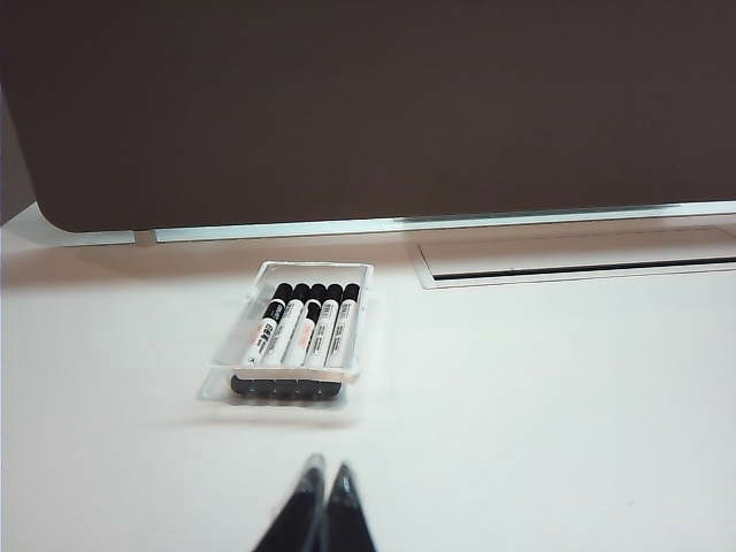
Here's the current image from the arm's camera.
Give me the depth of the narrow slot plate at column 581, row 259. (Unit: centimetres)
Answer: 56.8 centimetres
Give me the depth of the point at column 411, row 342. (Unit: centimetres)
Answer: 42.5 centimetres
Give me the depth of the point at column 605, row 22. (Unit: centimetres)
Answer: 53.3 centimetres
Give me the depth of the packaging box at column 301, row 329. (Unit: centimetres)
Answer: 41.2 centimetres
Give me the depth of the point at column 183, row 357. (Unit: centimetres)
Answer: 40.8 centimetres
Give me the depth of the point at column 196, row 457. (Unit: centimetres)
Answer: 31.5 centimetres
